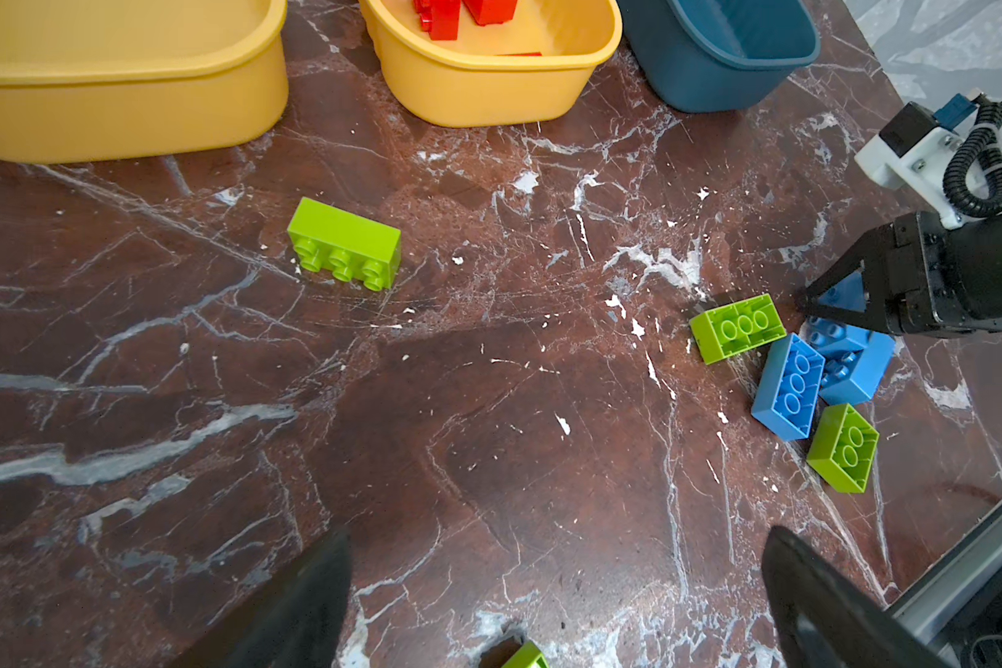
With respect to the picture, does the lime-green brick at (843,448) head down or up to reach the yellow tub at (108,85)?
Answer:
up
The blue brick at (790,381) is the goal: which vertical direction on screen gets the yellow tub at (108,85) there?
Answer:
down
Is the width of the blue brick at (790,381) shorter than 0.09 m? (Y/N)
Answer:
Y
